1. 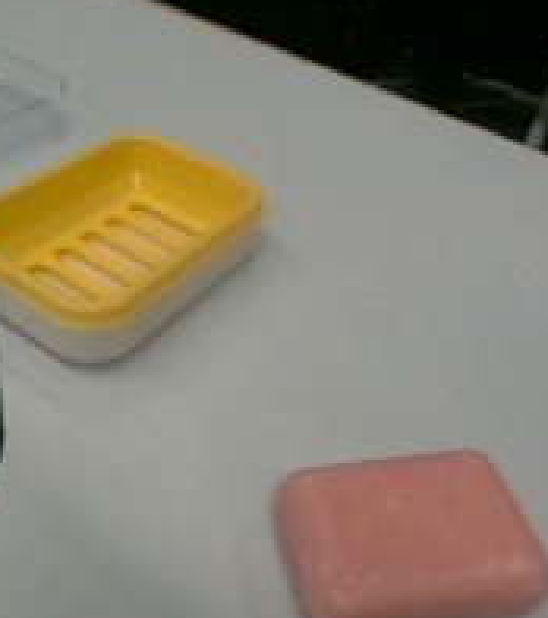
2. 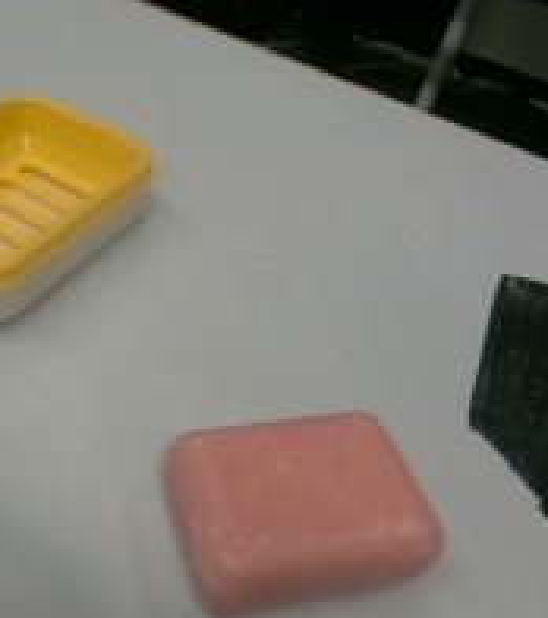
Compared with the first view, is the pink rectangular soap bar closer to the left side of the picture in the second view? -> Yes.
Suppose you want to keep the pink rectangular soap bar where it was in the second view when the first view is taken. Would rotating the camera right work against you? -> No.
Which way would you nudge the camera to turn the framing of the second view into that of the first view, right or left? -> Left.
